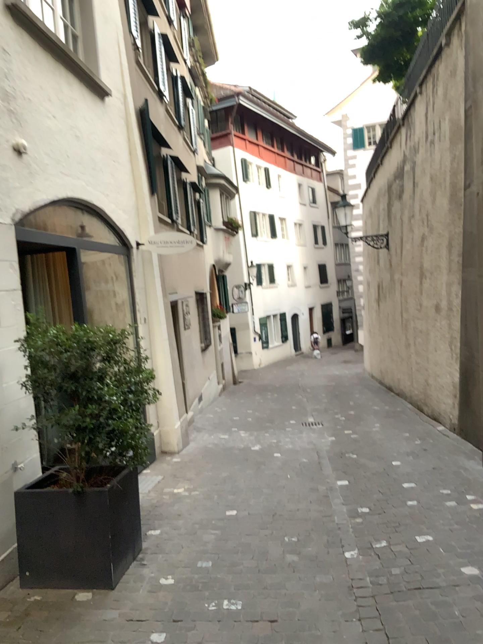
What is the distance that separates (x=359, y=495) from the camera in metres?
4.64

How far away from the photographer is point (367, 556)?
3.48 metres

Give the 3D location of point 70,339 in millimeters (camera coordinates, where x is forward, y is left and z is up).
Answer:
(3260, 1039, -118)

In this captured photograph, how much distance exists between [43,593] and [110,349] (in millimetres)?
1521

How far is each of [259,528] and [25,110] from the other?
142 inches

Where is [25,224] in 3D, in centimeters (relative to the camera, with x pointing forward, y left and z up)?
(402, 162, 72)

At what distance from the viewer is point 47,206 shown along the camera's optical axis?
4379mm

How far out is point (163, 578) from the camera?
10.9 ft

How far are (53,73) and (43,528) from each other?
374 centimetres

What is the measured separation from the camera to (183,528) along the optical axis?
162 inches

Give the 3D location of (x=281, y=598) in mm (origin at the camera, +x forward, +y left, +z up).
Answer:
(3021, -220, -1559)

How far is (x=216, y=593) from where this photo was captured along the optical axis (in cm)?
311

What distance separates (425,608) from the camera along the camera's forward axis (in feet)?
9.14

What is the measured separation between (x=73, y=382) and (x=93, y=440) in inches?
14.9

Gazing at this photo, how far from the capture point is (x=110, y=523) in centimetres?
340

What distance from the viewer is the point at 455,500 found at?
169 inches
